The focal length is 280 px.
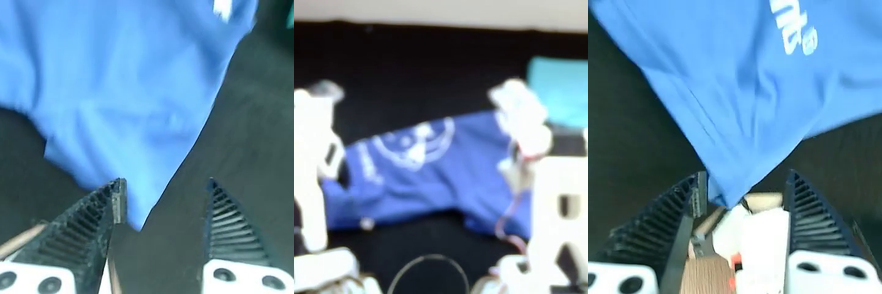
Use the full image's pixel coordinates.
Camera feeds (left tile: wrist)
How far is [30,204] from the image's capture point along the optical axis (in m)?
0.248

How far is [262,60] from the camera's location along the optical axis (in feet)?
0.764

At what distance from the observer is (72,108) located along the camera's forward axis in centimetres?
22.7

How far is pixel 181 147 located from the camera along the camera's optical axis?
0.246 m

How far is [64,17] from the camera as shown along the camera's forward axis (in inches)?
8.20

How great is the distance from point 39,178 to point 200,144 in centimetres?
14.4

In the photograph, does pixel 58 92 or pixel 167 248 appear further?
pixel 167 248

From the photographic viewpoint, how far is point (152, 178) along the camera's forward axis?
0.821 ft

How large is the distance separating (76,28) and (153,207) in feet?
0.545

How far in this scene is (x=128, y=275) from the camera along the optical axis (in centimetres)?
27.6

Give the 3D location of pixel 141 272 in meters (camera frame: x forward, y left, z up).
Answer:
(0.277, 0.005, -0.123)

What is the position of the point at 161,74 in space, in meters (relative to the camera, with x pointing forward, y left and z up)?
(0.228, -0.012, 0.059)

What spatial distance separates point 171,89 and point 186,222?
12.5cm

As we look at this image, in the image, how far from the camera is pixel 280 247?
0.937 feet

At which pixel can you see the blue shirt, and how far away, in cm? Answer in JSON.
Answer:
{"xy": [100, 92], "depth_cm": 22.6}

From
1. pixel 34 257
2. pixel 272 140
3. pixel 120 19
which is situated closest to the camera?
pixel 34 257

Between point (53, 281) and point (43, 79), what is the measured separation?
0.593 ft

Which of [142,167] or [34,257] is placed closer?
[34,257]
